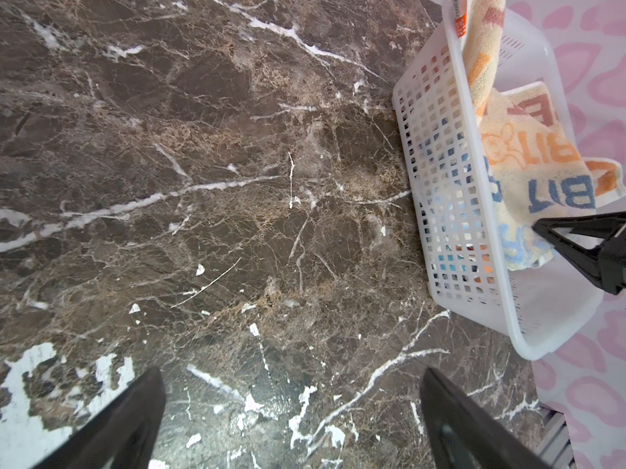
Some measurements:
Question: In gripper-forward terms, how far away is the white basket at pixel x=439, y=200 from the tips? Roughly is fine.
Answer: approx. 22cm

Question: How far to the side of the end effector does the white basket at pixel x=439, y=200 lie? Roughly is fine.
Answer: right by 17cm

